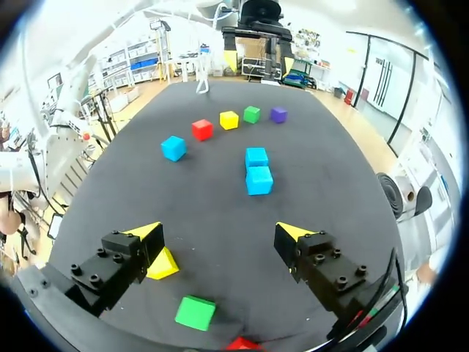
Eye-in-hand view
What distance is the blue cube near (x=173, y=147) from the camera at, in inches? About 9.7 inches.
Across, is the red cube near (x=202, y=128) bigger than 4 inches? Nope.
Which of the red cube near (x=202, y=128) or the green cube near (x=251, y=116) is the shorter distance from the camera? The red cube.
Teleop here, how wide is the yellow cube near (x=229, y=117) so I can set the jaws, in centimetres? About 4.0 centimetres.
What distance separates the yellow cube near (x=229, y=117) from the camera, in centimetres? About 31.8 centimetres.
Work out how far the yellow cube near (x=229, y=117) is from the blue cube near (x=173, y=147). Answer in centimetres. About 14.0 centimetres.
